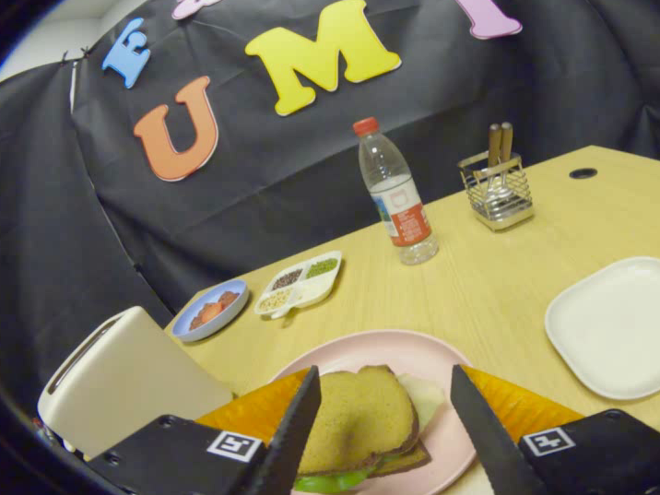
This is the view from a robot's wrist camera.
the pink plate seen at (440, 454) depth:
14 centimeters
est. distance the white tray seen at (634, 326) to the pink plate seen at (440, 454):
19 centimeters
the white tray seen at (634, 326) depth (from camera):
13 centimeters
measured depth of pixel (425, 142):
69 centimeters
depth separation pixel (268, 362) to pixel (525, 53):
15 centimeters
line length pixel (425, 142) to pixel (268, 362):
67 centimeters
